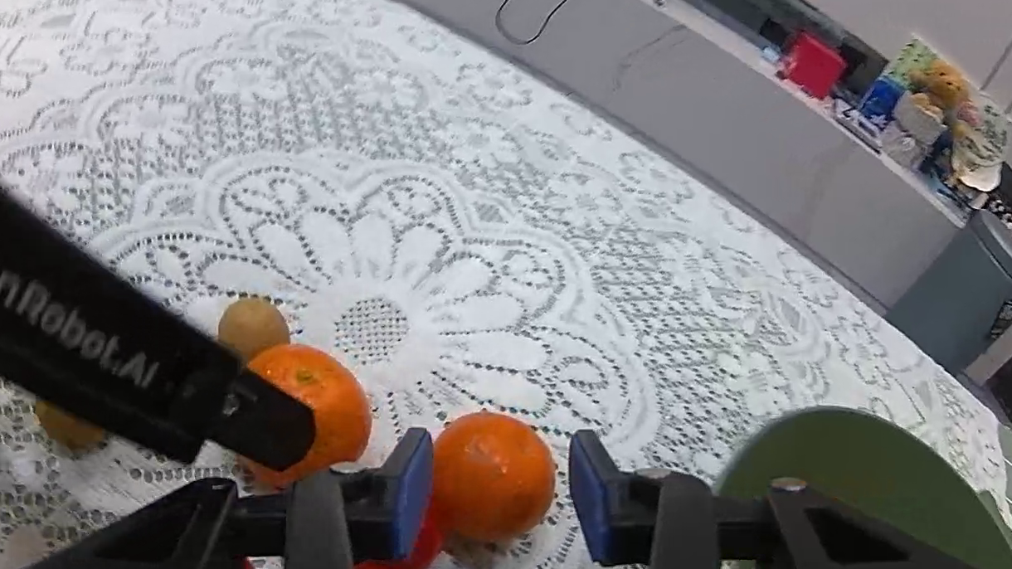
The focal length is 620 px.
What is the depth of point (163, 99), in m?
0.301
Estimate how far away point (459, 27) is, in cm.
154.6
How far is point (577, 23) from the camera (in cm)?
141.6
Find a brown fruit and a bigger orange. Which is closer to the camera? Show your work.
Brown fruit: at (64, 428), depth ~ 15.5 cm
Bigger orange: at (493, 492), depth ~ 18.3 cm
Comparison: 15.5 < 18.3
Closer: brown fruit
